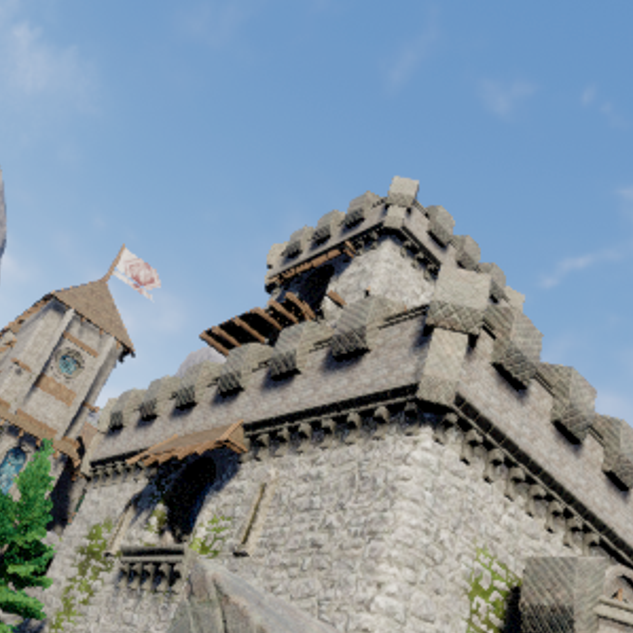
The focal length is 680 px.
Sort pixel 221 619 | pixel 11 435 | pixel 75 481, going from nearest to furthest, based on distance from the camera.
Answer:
pixel 221 619, pixel 11 435, pixel 75 481

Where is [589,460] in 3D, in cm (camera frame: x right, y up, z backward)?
(812, -445, -2062)

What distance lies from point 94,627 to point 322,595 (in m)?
11.0

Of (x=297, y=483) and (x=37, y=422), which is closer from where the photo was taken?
(x=297, y=483)

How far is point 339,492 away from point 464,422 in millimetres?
3619

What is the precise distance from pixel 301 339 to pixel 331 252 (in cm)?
1599

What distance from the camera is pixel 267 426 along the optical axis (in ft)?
69.5

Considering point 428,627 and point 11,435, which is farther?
point 11,435

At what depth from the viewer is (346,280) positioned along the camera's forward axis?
1422 inches

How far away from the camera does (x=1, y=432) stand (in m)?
40.1

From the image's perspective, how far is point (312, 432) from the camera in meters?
19.7

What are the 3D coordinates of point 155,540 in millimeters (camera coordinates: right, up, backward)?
(-5709, -8012, -22844)

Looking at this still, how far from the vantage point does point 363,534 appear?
1568 centimetres

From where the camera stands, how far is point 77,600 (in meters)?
23.9

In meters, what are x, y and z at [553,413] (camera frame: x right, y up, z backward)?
(6.70, -2.91, -19.68)

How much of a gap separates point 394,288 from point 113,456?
16.0 metres

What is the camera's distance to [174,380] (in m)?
28.6

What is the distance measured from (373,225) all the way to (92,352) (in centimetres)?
2197

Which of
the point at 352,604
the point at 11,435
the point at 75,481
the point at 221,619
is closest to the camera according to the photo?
the point at 221,619

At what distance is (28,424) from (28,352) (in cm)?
484

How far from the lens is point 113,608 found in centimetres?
2171

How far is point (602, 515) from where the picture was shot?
800 inches

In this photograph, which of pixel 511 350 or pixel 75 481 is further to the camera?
pixel 75 481
